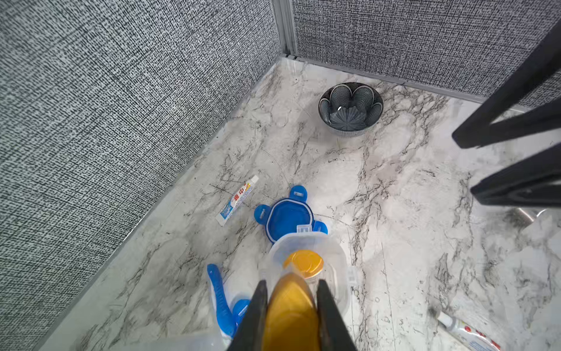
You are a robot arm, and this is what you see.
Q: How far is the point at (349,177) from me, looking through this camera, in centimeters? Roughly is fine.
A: 36 centimeters
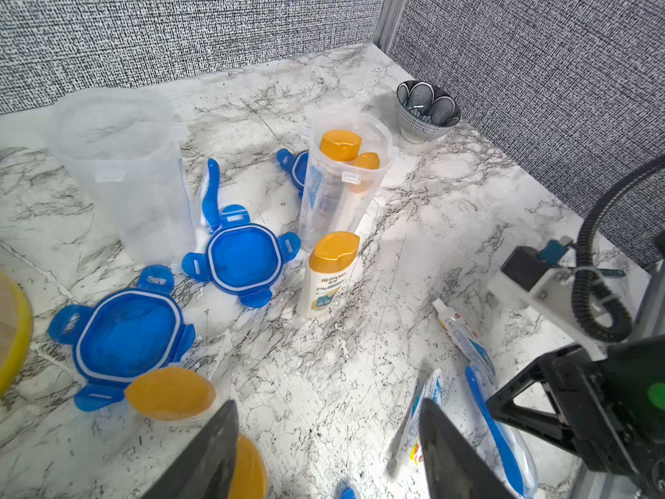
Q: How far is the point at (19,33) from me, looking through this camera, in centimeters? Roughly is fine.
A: 33 centimeters
